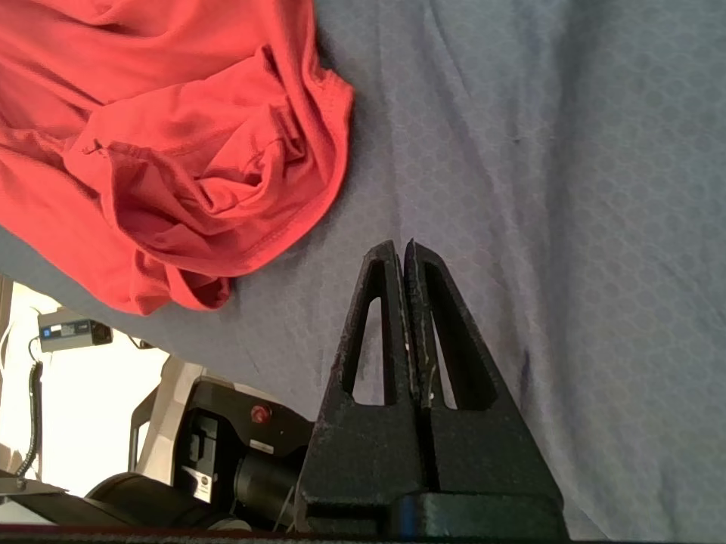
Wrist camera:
Let me know the depth of the spot at <334, 220>. Reply in plain English. Answer: Measured from the camera, the spot at <334, 220> is 252 mm away.
Work out how far the spot at <413, 227> is from the camera's viewpoint. Reply in plain English. Answer: Seen from the camera, the spot at <413, 227> lies at a depth of 227 mm.
camera to the spot at <442, 197> longer than camera to the spot at <1, 351>? Answer: no
In terms of depth, which comes first from the camera: the spot at <581, 111> or the spot at <327, 325>? Reply in plain English. Answer: Of the spot at <581, 111> and the spot at <327, 325>, the one in front from the camera's view is the spot at <581, 111>.
